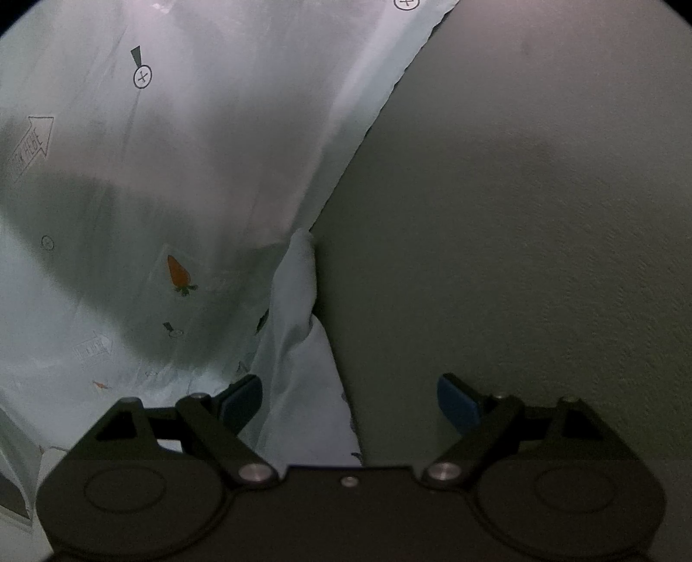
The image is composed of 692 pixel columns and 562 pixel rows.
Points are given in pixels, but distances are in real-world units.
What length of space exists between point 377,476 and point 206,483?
33mm

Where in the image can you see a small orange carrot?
(178,271)

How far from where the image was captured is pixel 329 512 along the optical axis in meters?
0.05

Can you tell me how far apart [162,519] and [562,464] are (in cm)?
7.6

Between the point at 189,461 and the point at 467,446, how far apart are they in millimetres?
61

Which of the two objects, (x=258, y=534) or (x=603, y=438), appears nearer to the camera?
(x=258, y=534)

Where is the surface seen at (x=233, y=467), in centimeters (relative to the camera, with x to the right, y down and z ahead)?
(-2.4, 3.4, 5.6)

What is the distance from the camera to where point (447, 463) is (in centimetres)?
5.8

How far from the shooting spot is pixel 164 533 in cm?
3.4

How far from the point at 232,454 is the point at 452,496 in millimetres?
46

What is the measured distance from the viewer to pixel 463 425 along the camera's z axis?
104 millimetres

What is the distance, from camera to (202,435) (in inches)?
2.66

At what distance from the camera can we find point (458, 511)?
44 millimetres

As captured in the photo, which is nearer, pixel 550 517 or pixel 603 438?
pixel 550 517

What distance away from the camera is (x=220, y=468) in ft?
0.18

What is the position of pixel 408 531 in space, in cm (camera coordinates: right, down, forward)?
(0.9, 3.6, 4.1)

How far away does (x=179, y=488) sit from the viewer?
46mm
